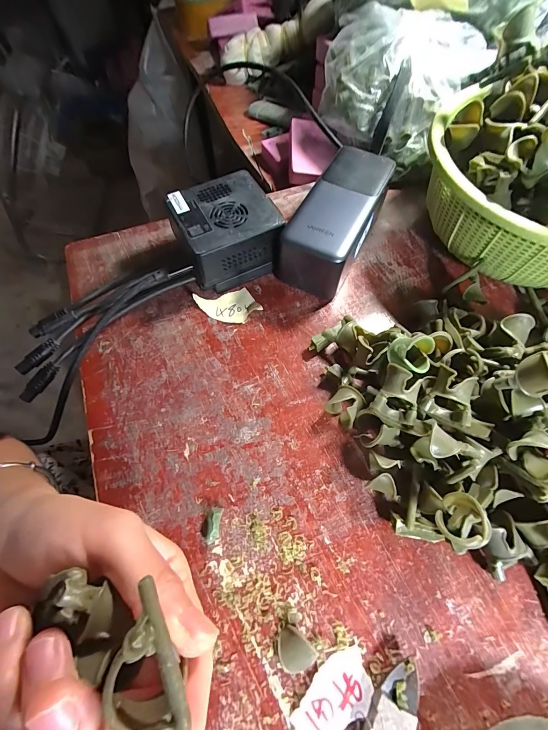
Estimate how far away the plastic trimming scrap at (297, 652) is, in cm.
16.9
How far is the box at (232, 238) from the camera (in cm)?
27.0
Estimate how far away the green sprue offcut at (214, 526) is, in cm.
19.2
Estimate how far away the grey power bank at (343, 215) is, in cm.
27.5
